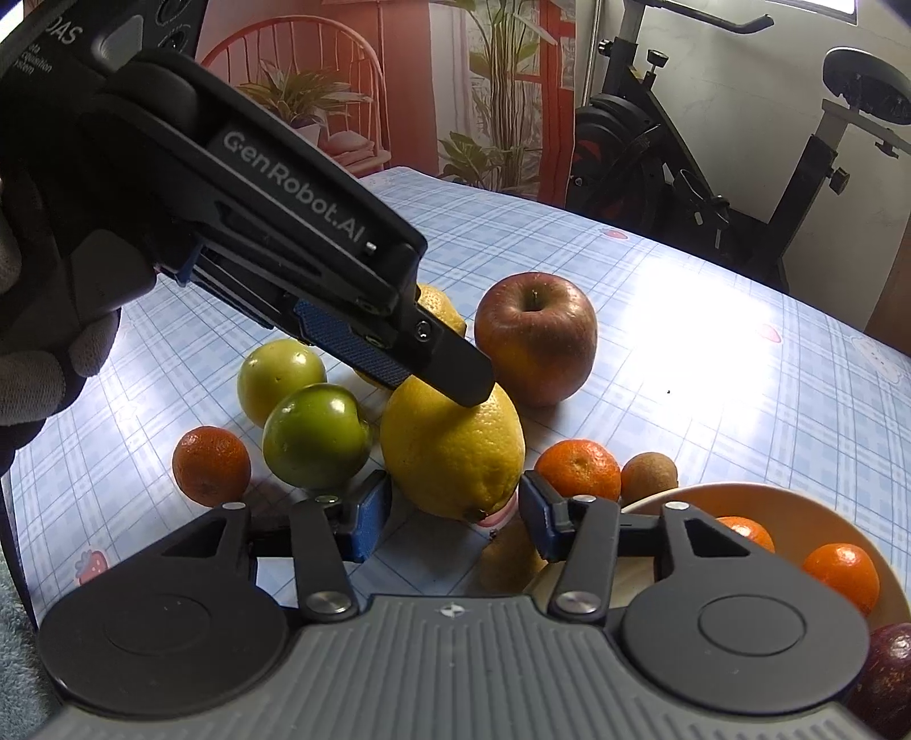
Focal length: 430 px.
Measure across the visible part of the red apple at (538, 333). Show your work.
Physical span ≈ 6.3 cm
Endpoints: (507, 277), (572, 393)
Span in pixels = √((572 - 507)² + (393 - 277)²) = 133 px
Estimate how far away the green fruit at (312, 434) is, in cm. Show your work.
Physical span ≈ 4.0 cm
Endpoints: (292, 394), (338, 484)
Span in pixels = √((338 - 292)² + (484 - 394)²) = 101 px
Depth = focal length × physical span / span in pixels = 430 × 4.0 / 101 = 17.0 cm
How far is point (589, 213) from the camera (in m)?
1.110
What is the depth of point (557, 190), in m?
1.047
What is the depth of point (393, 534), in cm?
16.4
